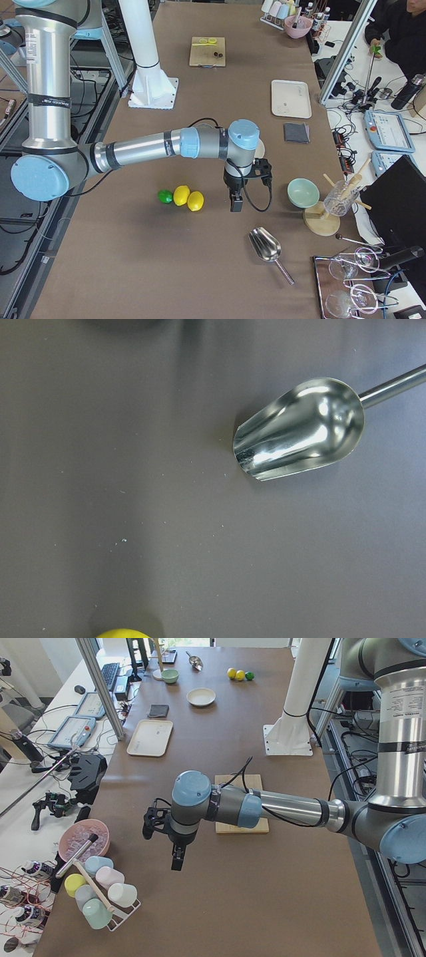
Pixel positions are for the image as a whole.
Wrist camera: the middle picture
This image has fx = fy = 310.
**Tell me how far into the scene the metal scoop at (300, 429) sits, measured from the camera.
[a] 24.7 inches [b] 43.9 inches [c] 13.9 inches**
[c]

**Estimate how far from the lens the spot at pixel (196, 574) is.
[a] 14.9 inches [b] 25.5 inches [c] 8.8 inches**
[a]

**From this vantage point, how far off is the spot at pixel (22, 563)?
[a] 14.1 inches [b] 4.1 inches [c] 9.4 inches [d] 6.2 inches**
[a]

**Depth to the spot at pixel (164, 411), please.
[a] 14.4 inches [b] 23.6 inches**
[a]

